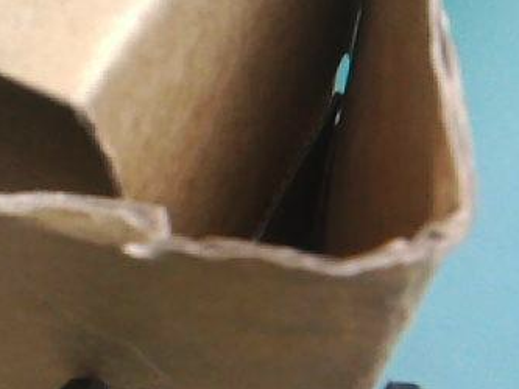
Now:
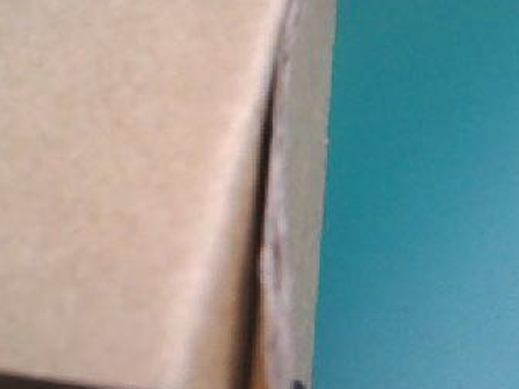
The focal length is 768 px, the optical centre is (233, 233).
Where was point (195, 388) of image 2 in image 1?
moved
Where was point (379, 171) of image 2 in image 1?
out of view
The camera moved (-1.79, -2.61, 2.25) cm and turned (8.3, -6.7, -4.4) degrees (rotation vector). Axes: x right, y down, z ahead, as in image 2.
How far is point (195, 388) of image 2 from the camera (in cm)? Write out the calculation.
Match in image 1: it moved, so can't triangulate
Depth ≈ 7.7 cm
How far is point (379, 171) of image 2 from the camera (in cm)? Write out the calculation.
Match in image 1: out of view, so can't triangulate
Depth ≈ 30.7 cm
